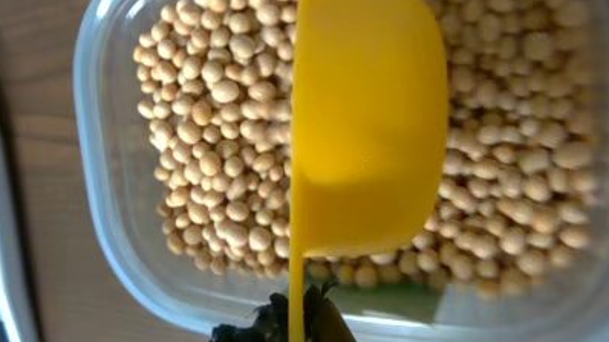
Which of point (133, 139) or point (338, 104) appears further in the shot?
point (133, 139)

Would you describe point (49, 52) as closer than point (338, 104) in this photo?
No

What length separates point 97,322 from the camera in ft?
0.941

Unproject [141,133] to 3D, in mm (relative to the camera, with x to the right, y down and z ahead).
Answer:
(-57, -13, 171)

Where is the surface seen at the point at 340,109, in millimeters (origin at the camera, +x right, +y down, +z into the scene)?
(7, -12, 95)

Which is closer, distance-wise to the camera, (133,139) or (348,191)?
(348,191)

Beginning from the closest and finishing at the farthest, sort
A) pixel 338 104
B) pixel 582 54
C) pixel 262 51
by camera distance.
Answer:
pixel 338 104, pixel 582 54, pixel 262 51

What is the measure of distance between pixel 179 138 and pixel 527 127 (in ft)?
0.348

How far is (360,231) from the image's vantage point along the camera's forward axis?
0.099 meters

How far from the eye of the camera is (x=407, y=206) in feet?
0.336

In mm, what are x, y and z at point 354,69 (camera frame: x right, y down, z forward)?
(10, -20, 97)

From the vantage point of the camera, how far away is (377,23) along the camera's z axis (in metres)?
0.102

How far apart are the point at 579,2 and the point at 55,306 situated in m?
0.310

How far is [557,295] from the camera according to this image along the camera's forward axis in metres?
0.123

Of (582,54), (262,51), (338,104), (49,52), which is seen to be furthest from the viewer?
(49,52)

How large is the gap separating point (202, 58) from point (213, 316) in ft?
0.271

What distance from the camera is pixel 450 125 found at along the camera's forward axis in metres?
0.143

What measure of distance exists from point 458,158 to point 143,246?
10.7 cm

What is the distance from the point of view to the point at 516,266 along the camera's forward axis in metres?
0.134

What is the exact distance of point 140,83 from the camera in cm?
16.8

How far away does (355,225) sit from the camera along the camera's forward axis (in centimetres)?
9.8

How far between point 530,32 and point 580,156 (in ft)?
0.111

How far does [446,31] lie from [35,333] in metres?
0.308
